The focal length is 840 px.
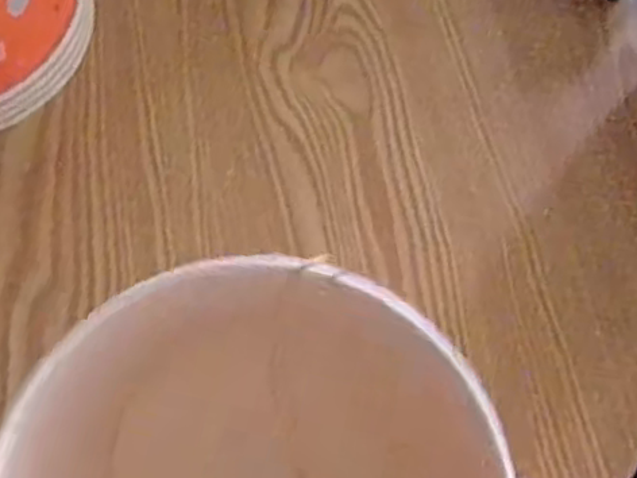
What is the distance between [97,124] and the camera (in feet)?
1.538

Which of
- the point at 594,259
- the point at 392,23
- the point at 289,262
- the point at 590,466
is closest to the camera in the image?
the point at 289,262

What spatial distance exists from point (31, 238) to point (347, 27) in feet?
0.711

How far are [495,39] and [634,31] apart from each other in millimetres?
86

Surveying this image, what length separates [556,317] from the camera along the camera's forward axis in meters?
0.445

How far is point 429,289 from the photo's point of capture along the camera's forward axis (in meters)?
0.445

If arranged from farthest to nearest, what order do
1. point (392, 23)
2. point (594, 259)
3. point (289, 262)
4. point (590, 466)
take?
point (392, 23) > point (594, 259) > point (590, 466) > point (289, 262)

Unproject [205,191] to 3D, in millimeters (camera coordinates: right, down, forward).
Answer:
(-61, -27, 460)

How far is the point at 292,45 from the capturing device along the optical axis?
0.491 meters

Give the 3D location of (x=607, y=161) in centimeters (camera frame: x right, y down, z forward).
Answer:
(16.5, -4.5, 47.4)

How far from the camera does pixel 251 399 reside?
0.275 metres

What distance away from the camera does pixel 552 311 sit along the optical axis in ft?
1.463

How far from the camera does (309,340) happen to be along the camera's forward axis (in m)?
0.275

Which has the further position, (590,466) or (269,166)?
(269,166)

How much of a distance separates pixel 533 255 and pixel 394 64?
0.139 m

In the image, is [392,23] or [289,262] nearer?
[289,262]

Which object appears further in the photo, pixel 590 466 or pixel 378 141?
pixel 378 141

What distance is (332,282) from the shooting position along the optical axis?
0.894ft

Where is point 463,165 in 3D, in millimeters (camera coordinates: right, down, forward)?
(82, -42, 472)

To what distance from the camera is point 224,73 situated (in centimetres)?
48.3

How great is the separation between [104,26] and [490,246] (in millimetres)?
256

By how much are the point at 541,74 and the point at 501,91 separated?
0.028 meters

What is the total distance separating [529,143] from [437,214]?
0.071 meters
